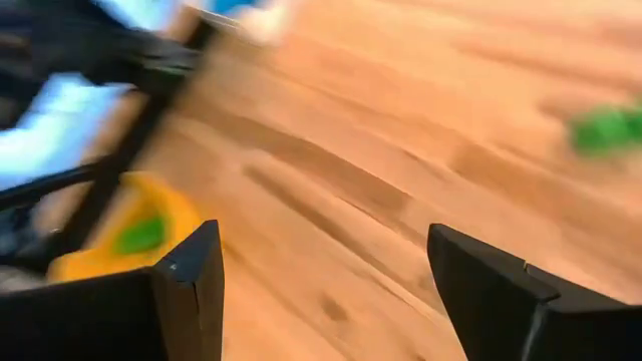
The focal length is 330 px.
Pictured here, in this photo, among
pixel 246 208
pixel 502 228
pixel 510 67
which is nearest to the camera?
pixel 502 228

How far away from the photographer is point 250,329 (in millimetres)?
398

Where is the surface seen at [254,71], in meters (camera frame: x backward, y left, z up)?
(-0.520, 0.117, 0.175)

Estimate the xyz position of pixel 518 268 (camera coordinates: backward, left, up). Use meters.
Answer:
(-0.072, -0.042, -0.019)

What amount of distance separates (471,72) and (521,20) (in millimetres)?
77

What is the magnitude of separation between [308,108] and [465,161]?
21.9cm

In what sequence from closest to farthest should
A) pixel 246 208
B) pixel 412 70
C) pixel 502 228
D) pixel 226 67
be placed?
pixel 502 228
pixel 412 70
pixel 246 208
pixel 226 67

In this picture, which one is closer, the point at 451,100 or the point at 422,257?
the point at 422,257

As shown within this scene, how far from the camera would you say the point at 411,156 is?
371 millimetres

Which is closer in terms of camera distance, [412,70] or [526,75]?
[526,75]

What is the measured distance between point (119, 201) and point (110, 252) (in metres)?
0.124

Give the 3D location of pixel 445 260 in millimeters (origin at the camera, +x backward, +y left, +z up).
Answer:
(-94, -34, -23)

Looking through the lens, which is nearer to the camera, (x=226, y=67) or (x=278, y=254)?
(x=278, y=254)

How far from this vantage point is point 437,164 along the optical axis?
357mm

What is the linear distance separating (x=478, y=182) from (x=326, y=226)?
0.575 feet

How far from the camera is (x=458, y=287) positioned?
87mm

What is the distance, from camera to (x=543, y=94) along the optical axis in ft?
1.084

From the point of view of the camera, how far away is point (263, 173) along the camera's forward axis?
0.456m

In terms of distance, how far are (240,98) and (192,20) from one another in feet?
0.734

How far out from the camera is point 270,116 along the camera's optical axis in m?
0.479

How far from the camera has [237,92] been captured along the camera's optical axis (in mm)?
523

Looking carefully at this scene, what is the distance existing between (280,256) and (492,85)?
315mm

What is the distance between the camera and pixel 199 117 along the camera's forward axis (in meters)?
0.547
